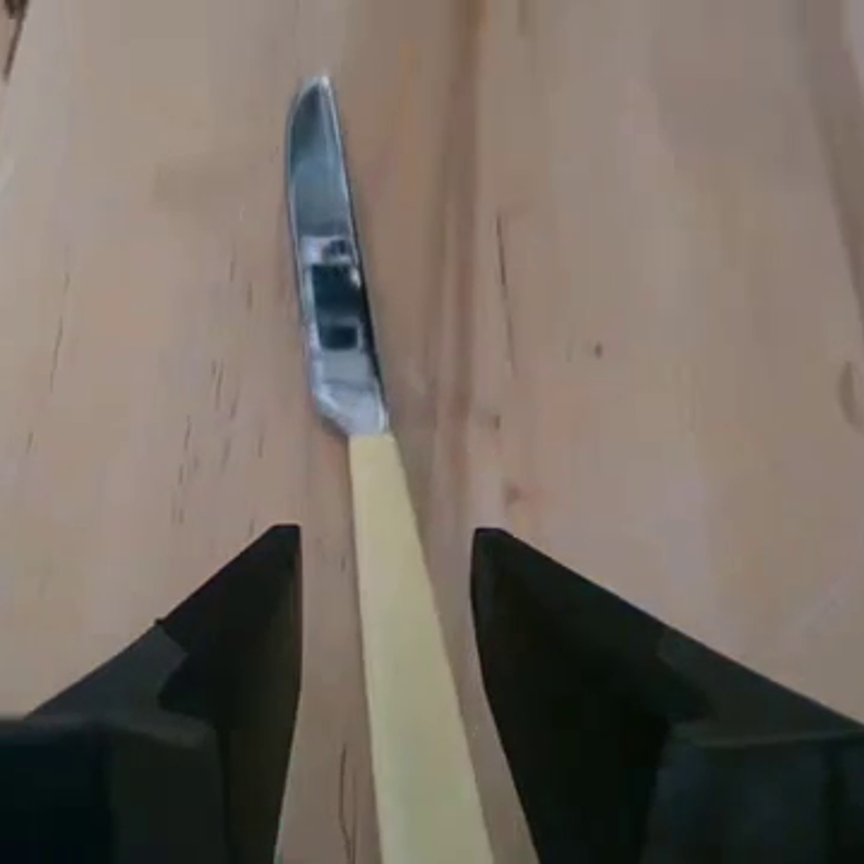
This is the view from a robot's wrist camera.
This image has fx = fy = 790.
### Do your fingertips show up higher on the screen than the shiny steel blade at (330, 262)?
no

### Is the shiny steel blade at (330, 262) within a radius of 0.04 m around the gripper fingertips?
no

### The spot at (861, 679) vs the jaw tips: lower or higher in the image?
lower

